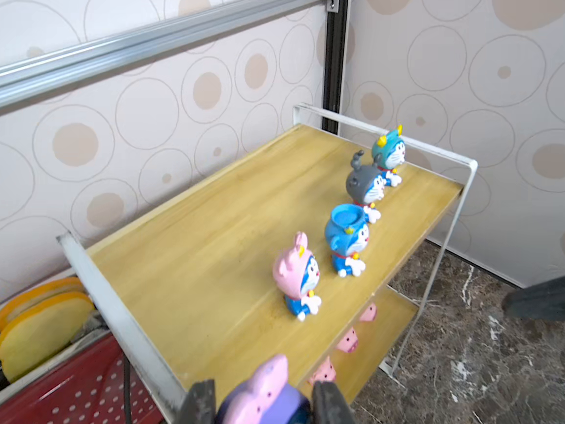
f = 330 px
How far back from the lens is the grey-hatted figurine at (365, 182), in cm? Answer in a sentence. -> The grey-hatted figurine at (365, 182) is at a depth of 24.8 cm.
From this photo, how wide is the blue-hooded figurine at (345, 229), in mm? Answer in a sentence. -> Side to side, the width of the blue-hooded figurine at (345, 229) is about 27 mm.
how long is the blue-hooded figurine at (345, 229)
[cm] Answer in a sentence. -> The longest side of the blue-hooded figurine at (345, 229) is approximately 4.7 cm.
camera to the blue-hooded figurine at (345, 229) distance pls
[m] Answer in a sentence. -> The estimated depth of the blue-hooded figurine at (345, 229) from the camera is 0.209 m.
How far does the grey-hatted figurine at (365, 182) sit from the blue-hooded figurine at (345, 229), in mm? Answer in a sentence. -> The distance of the blue-hooded figurine at (345, 229) from the grey-hatted figurine at (365, 182) is about 56 mm.
